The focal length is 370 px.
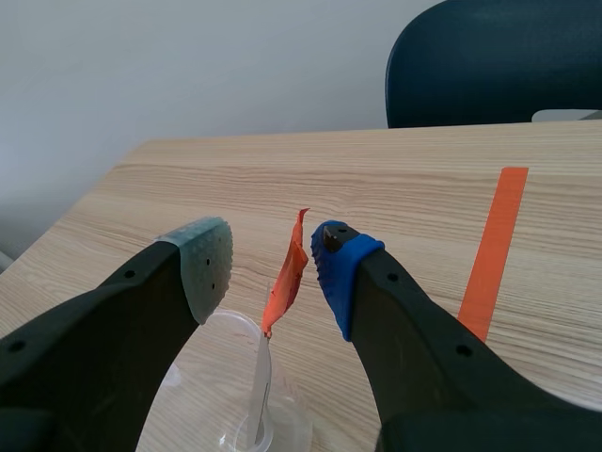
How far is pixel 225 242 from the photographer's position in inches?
4.64

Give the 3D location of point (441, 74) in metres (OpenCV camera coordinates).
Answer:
(0.164, -0.182, 0.446)

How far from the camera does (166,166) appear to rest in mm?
616

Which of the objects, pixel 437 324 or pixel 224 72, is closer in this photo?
pixel 437 324

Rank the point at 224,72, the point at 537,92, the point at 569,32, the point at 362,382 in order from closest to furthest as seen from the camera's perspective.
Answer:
the point at 362,382, the point at 569,32, the point at 537,92, the point at 224,72

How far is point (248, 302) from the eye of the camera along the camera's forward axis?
334 mm

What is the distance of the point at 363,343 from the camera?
0.311 ft

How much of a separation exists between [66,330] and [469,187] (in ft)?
1.058

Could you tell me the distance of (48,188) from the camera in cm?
98.1

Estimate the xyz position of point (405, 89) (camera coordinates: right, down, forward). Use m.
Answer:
(0.128, -0.173, 0.473)

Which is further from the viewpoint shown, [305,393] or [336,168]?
[336,168]

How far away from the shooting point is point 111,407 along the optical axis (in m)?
0.072

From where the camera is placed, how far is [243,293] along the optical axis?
0.344 meters

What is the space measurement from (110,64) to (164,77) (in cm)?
11.5

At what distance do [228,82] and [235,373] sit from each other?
2.515ft

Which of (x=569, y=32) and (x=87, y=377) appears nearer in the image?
(x=87, y=377)

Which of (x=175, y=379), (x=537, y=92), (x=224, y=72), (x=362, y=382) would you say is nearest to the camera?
(x=362, y=382)

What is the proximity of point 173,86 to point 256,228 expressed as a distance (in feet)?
2.068

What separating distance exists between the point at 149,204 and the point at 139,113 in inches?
18.24

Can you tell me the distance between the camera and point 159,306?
8.7cm

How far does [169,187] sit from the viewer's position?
0.555 metres

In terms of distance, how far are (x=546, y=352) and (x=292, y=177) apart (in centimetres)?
30.9

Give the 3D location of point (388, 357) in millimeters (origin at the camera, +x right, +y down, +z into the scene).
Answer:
(18, 29, 80)
